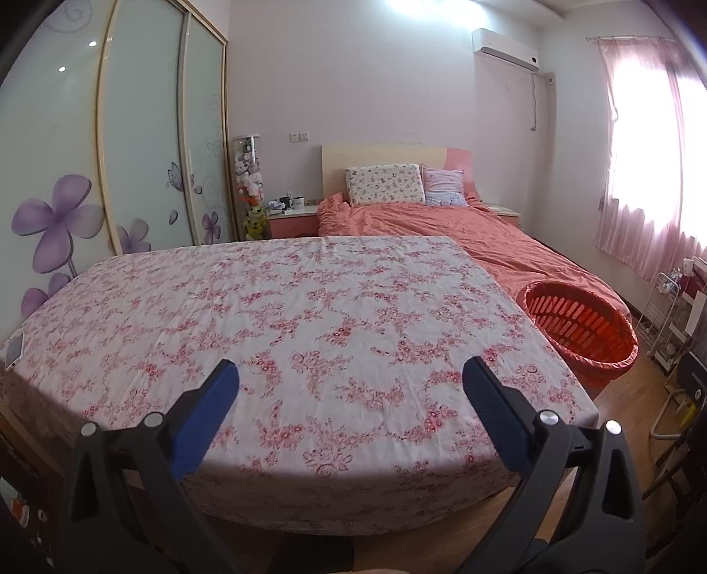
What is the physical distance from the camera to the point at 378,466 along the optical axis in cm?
18.4

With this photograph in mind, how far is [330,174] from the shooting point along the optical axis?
221.7cm

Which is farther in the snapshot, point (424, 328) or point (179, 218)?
point (179, 218)

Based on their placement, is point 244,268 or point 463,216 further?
point 463,216

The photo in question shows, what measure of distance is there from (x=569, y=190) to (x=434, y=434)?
10.572ft

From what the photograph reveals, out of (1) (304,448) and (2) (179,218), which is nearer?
(1) (304,448)

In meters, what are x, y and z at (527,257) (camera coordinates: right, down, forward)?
(0.952, -0.171, 1.247)

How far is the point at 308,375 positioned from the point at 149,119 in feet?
5.149

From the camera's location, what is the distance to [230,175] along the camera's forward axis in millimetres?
2149

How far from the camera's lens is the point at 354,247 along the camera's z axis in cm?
60.4

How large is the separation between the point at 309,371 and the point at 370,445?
0.109 m

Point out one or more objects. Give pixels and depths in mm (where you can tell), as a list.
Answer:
- white phone (16, 351)
- pink floral cloth (287, 318): 371 mm

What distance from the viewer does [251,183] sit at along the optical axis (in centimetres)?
209.8

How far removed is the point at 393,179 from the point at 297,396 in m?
2.210

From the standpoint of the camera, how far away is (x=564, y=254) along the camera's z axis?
7.702ft

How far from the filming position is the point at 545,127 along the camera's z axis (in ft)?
7.126

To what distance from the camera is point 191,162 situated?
1447mm

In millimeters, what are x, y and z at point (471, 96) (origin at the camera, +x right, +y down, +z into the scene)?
(1207, -1955, 2036)
